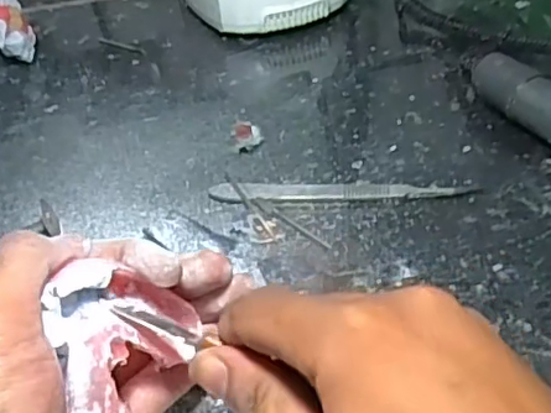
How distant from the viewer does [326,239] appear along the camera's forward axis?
33.4 cm

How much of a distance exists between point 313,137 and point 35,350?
23.2cm

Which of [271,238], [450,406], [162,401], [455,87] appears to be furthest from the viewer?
[455,87]

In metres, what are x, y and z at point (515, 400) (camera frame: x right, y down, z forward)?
(0.059, 0.048, 0.172)

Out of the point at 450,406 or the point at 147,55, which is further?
the point at 147,55

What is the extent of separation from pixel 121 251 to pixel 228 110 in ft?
0.636

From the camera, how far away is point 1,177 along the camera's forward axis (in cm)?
38.9

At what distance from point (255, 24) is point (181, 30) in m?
0.066

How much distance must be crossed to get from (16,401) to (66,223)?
0.176 m

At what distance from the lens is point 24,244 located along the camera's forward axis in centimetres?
22.2

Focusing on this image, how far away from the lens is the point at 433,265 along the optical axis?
317mm

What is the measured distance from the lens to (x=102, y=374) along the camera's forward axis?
22.9 centimetres

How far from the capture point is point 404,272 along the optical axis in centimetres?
31.4

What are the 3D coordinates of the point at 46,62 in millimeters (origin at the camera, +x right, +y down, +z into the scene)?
(-162, -102, 489)

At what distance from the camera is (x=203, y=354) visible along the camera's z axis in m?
0.223

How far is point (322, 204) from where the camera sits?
35.2 centimetres

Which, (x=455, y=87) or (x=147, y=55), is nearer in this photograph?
(x=455, y=87)

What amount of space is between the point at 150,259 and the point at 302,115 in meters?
0.198

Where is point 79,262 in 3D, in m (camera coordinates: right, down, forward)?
(-0.067, 0.019, 0.237)

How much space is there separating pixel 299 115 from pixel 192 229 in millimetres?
112

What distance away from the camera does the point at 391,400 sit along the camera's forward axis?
0.548 feet

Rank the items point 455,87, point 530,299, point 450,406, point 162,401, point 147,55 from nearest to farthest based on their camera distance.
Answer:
1. point 450,406
2. point 162,401
3. point 530,299
4. point 455,87
5. point 147,55

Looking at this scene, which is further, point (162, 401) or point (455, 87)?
point (455, 87)
